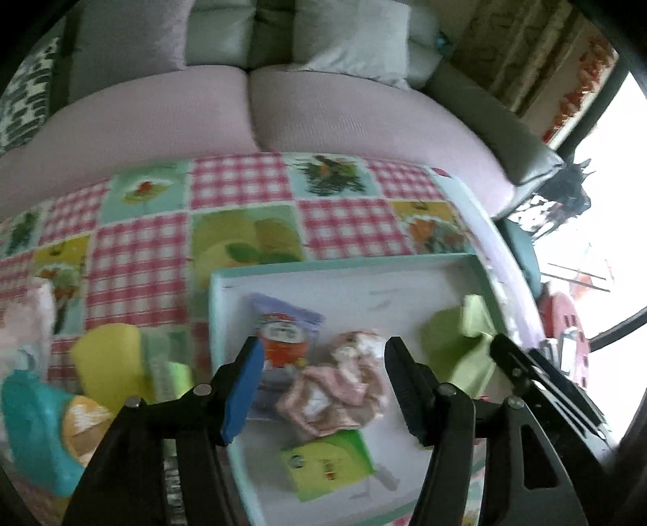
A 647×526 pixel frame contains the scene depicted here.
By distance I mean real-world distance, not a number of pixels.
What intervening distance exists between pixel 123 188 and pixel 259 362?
29.4 cm

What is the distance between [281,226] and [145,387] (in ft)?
0.660

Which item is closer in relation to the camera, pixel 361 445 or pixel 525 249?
pixel 361 445

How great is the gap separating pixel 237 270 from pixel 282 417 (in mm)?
118

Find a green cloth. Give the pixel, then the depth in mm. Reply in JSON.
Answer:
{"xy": [457, 344], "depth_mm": 213}

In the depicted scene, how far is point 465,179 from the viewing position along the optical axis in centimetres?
51.1

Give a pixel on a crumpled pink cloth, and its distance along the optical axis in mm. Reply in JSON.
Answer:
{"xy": [344, 380], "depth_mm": 164}

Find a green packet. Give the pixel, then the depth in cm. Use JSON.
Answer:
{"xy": [328, 465], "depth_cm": 14.2}

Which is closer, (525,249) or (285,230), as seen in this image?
(285,230)

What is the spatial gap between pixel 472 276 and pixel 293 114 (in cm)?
41.2

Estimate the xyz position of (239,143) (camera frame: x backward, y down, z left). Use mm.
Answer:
(-345, -220, 135)

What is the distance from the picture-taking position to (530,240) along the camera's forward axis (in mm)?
815

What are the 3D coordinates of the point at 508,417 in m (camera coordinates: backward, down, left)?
(-0.055, 0.046, -0.061)

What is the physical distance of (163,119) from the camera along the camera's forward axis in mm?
308

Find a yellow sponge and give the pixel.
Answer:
(109,364)

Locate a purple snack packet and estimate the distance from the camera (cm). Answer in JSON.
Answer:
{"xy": [283, 328], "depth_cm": 18.8}

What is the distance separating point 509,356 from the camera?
12.0 cm

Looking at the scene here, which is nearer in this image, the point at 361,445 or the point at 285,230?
the point at 361,445

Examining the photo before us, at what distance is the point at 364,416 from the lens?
15.7 cm

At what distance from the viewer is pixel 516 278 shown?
320 mm

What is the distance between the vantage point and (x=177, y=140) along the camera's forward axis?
0.294 metres

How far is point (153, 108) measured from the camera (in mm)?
315
